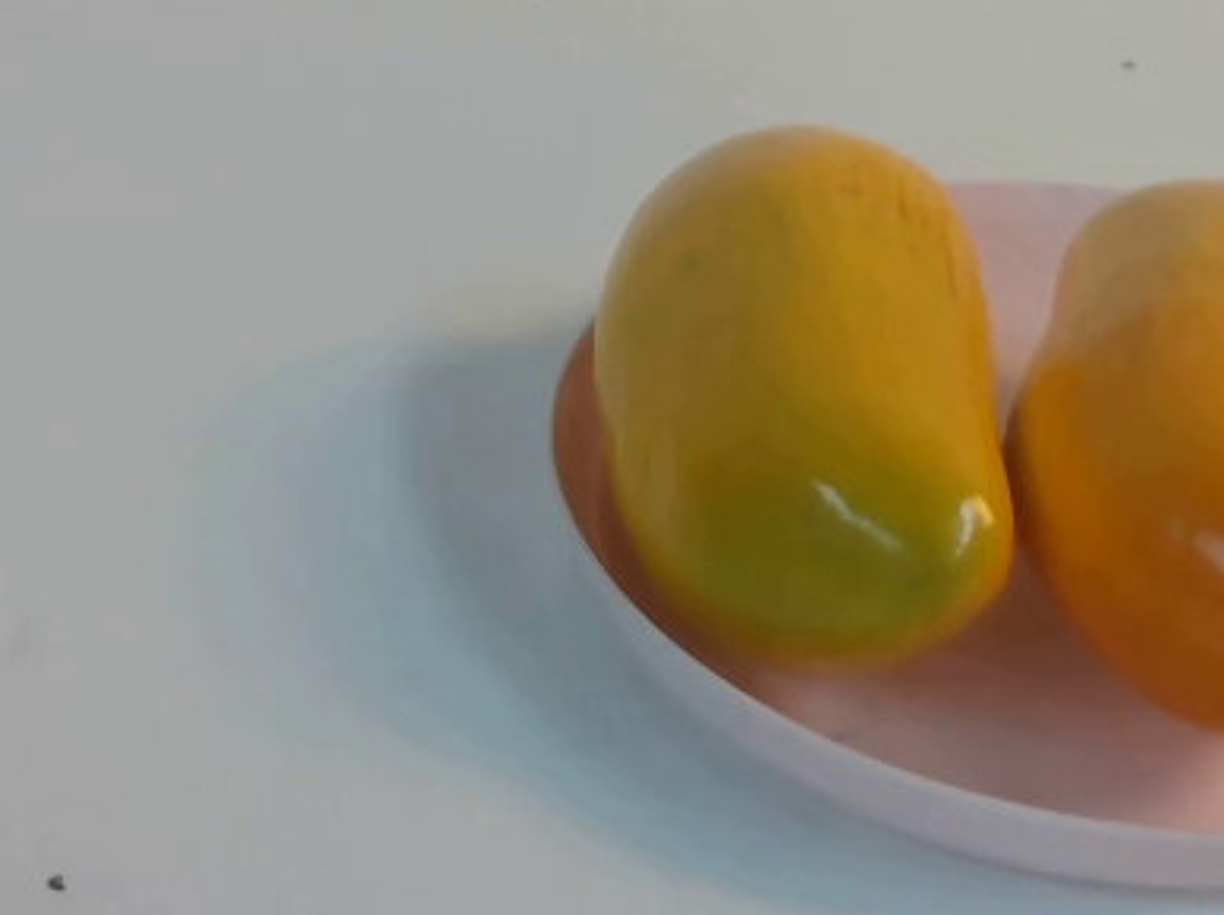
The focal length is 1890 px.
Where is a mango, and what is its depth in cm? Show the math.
Pixel: (797, 366)
Endpoints: (606, 421), (991, 377)
Apparent size = √((991 - 606)² + (421 - 377)²) = 388 px
Real size ≈ 6.0 cm
Distance from the camera = focal length · real size / apparent size = 1890 · 6.0 / 388 = 29.2 cm
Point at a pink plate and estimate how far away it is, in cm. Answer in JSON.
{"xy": [999, 749], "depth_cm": 29.4}
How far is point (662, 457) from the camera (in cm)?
29.4
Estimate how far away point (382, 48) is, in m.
0.493
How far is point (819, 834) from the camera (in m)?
0.287
